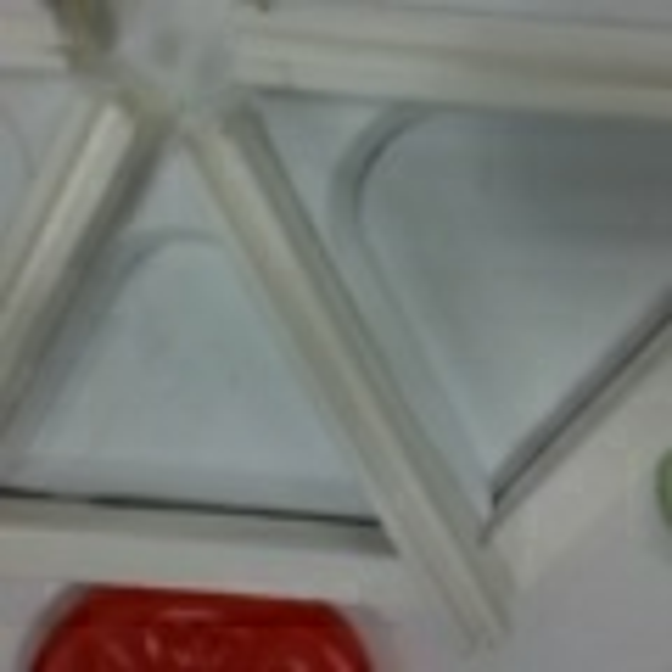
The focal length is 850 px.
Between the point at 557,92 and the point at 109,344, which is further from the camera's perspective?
the point at 109,344

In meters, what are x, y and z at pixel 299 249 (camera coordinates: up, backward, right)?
(0.015, -0.112, -0.008)

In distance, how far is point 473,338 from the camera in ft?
0.411

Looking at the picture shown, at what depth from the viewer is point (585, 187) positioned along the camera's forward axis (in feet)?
0.378

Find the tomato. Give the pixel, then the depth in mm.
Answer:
(198,635), 146 mm

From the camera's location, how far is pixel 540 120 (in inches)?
4.33

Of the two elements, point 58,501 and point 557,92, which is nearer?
point 557,92

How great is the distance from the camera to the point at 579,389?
124mm

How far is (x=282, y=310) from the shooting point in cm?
10.7

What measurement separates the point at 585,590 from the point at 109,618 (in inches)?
3.21

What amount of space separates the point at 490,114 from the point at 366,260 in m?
0.026

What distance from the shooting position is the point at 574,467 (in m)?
0.127

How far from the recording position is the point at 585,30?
96 millimetres

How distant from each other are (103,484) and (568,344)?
79 mm

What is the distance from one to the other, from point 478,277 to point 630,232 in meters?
0.021

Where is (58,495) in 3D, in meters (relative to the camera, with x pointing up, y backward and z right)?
(-0.022, -0.143, -0.051)

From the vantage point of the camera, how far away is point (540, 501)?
0.427ft

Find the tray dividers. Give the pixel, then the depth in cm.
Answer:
(338,350), 11.8 cm

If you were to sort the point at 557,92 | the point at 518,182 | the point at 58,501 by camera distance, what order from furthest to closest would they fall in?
1. the point at 58,501
2. the point at 518,182
3. the point at 557,92
